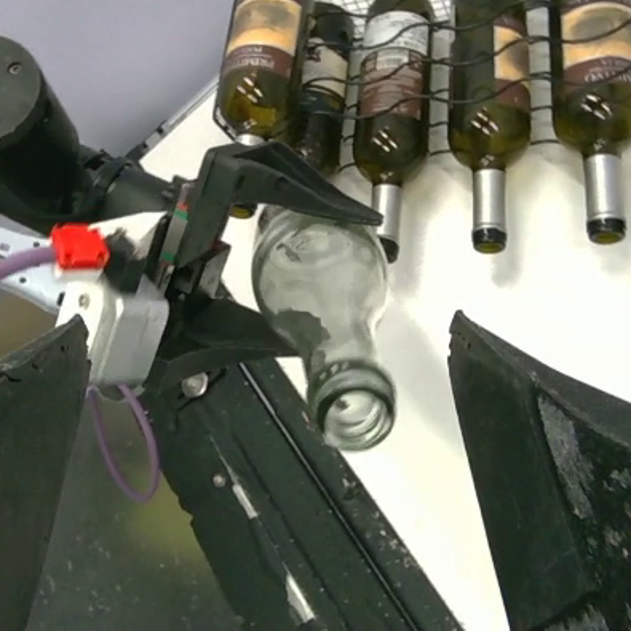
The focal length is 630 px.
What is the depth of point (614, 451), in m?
0.075
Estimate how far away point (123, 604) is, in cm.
59.0
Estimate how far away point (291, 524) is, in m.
0.557
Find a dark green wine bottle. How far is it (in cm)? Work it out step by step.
Position in the image: (259, 79)
Endpoints: (229, 32), (301, 45)
Apparent size = sqrt((301 - 229)^2 + (45 - 32)^2) = 73 px
Real size: about 6.9 cm
Depth = focal length * real size / apparent size = 630 * 6.9 / 73 = 59.5 cm
